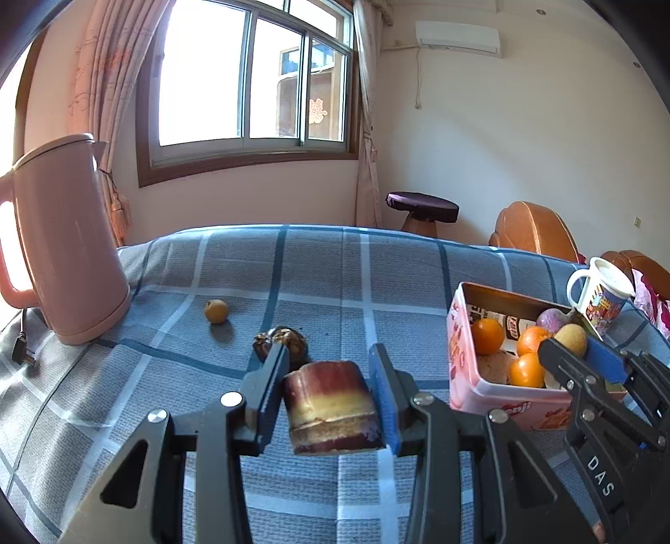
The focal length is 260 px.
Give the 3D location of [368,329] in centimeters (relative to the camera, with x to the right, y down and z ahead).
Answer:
(4.1, 4.3, 25.3)

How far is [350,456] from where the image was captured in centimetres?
13.9

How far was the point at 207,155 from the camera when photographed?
100.6cm

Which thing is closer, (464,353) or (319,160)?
(464,353)

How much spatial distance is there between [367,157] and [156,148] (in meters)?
1.774

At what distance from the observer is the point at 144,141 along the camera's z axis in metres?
0.681

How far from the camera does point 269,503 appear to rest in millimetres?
107

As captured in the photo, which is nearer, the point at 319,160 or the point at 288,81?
the point at 288,81

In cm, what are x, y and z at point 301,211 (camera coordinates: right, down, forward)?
(-17.7, -51.2, 169.6)

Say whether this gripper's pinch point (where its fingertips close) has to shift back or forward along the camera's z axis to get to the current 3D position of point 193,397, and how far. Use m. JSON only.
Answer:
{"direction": "forward", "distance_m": 0.036}

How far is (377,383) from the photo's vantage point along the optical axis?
0.096 metres

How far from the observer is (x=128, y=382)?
162mm

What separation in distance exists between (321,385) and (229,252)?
10.18 inches

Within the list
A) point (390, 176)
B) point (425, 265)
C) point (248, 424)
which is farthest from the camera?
point (390, 176)

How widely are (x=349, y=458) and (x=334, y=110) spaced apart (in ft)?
7.533

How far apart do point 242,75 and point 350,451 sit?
1549 mm

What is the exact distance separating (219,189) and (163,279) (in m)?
0.972

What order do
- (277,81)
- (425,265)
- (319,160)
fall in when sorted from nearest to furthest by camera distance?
(425,265), (277,81), (319,160)

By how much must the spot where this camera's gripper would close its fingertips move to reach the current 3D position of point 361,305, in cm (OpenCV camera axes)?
(3.7, -1.4, 15.0)

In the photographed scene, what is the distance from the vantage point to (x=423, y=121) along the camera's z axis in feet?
6.244

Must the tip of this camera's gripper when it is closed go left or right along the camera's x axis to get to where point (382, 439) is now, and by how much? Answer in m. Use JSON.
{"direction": "right", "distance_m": 0.020}

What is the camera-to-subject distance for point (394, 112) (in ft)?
6.493

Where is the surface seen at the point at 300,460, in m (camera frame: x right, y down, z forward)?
(-0.017, 0.111, 0.136)

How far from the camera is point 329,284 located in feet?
0.960

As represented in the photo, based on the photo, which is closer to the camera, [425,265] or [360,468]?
[360,468]

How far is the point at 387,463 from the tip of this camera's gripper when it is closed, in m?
0.089

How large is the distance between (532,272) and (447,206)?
5.722 ft
